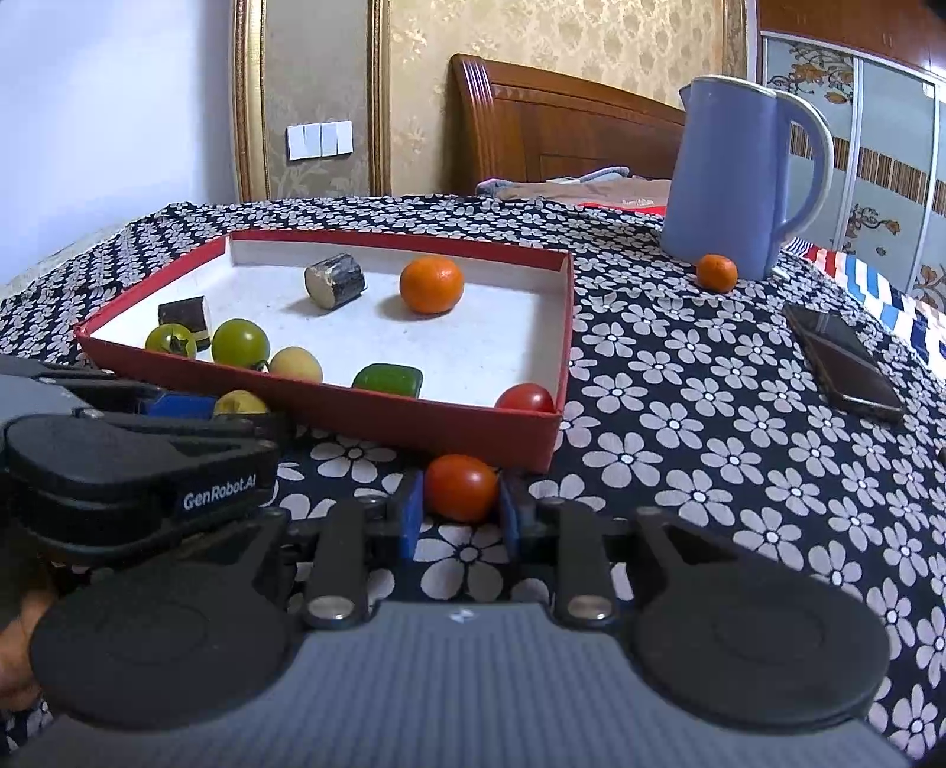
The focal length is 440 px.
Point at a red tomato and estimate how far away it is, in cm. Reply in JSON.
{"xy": [461, 486], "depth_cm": 13.7}
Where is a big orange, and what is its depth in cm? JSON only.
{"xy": [431, 281], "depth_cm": 28.1}
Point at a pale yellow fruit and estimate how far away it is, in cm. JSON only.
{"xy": [294, 361], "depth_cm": 21.1}
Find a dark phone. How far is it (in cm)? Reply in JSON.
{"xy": [829, 361], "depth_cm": 24.8}
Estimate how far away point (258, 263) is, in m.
0.379
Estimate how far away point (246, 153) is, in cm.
87.5
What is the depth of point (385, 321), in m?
0.290
